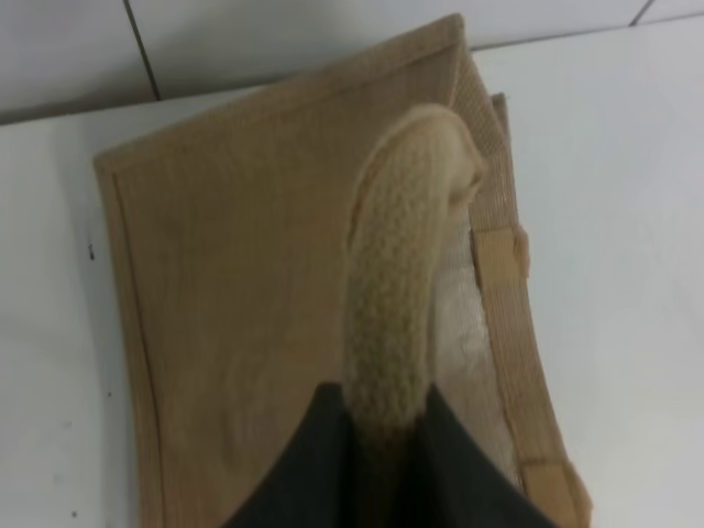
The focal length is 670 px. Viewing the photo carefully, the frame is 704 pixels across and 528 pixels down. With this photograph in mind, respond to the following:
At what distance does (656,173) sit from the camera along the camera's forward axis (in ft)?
1.689

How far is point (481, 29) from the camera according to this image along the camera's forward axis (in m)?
0.506

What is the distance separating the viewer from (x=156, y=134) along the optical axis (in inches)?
18.05

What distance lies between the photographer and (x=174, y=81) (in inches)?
19.84

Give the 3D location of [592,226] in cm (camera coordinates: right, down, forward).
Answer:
(17.9, -2.5, 49.9)

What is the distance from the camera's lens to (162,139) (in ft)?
1.498

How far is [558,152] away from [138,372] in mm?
343

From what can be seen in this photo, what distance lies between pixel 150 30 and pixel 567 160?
31.1 centimetres

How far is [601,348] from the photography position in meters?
0.479

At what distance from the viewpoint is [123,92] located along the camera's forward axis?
50.7 centimetres

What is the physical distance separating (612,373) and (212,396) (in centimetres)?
27.7

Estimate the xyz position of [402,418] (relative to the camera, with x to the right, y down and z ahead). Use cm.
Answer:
(0.7, 2.2, 9.4)

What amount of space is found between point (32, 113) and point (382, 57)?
0.281 meters

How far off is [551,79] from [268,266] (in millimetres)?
270

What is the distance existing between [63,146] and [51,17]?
10.8 cm

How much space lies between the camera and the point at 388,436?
0.309ft

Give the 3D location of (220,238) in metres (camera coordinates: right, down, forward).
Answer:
(-0.086, -0.014, 0.442)

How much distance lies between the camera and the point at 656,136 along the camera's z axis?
0.522 m
